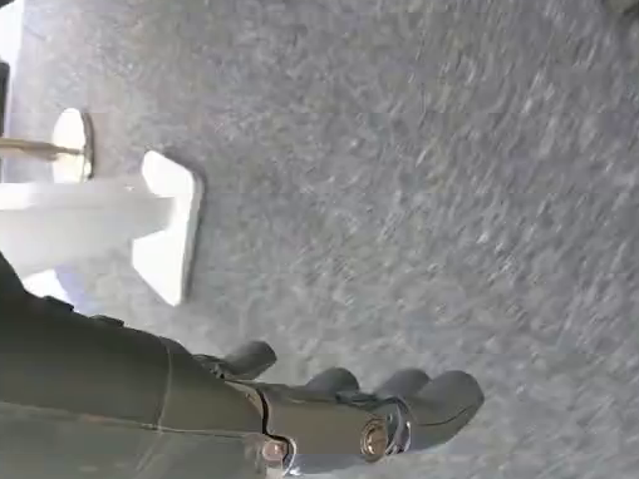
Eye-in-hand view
Report the depth value at point (584, 24). A rough figure will do.
0.50 m.
what is the distance from camera to point (505, 189) minus the distance to point (619, 238)
A rough figure will do.
0.09 m.
Point (594, 147) or point (28, 258): which one is nearer the camera?
Point (594, 147).
Give an estimate of the distance between point (505, 189) and point (521, 295). A rough figure will do.
0.11 m.
